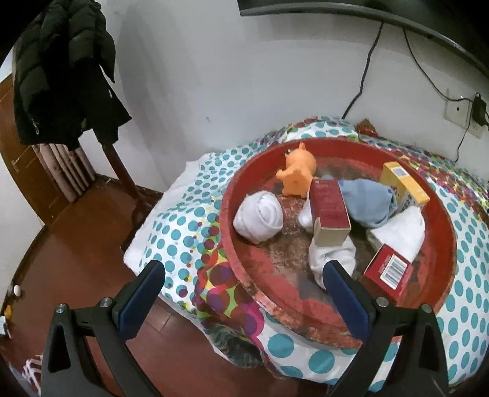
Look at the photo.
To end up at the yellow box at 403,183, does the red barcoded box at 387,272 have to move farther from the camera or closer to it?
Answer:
farther
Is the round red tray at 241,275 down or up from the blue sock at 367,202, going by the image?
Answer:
down
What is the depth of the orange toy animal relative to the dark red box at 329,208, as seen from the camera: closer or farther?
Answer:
farther
